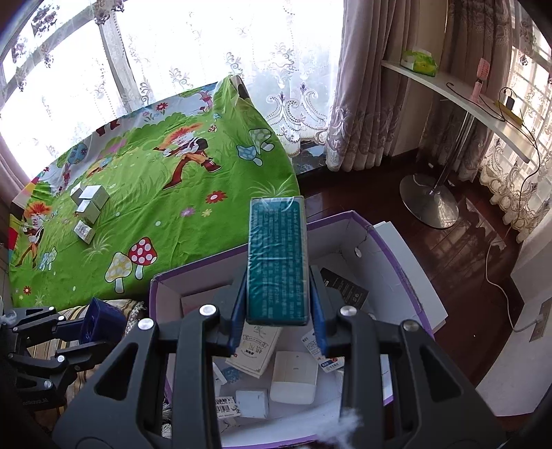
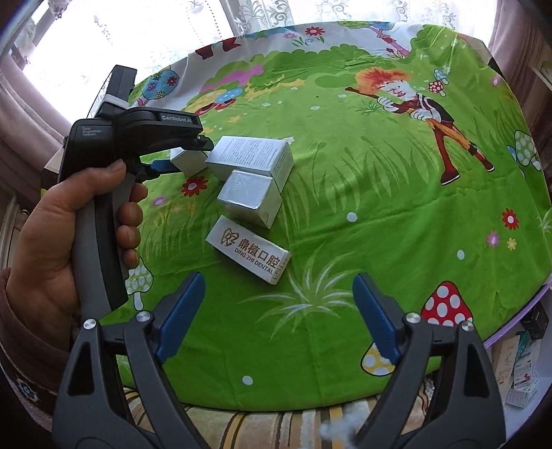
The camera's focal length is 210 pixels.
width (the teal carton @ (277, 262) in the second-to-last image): 0.03m
